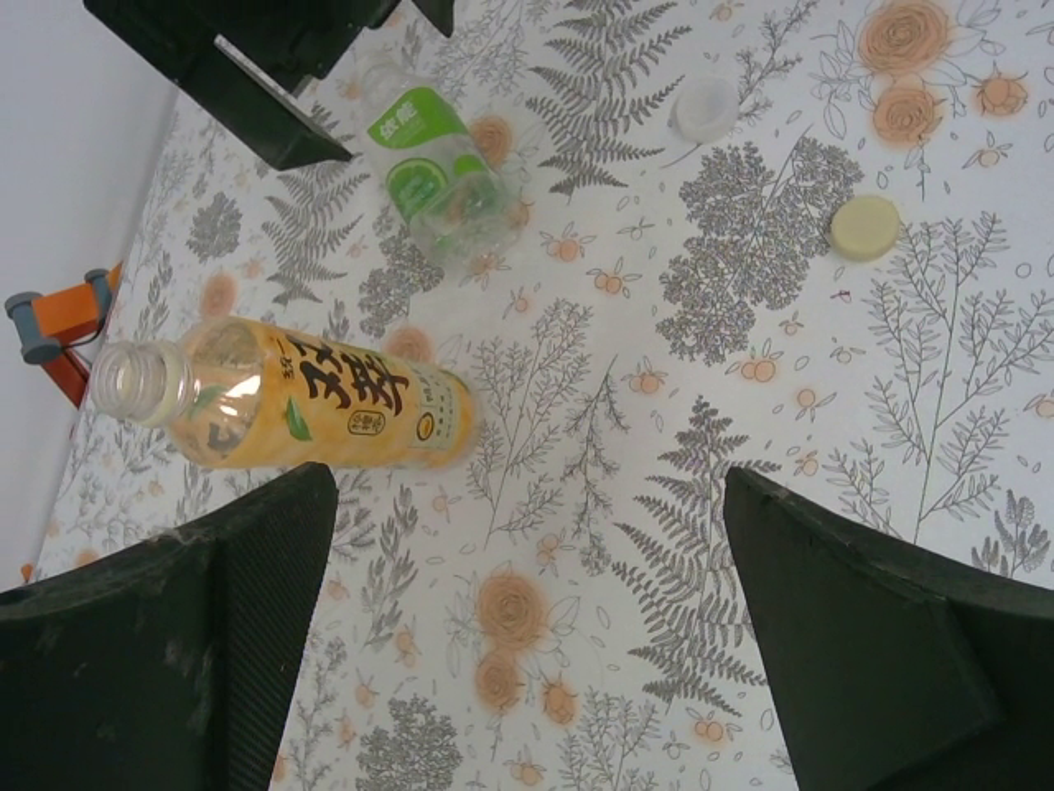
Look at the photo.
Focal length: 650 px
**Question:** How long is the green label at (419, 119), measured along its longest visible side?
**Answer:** approx. 5.2 cm

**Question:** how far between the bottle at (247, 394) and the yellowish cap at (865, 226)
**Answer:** approx. 28.9 cm

